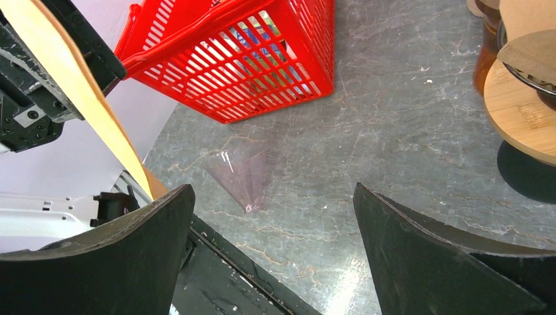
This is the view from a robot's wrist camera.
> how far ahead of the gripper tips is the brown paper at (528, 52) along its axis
5.0 centimeters
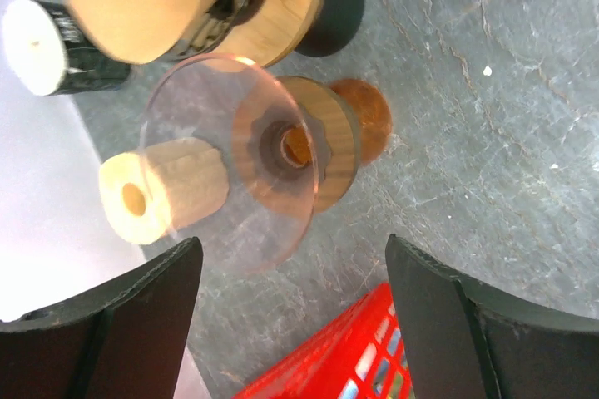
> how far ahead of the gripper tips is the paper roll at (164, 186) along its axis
6.5 centimeters
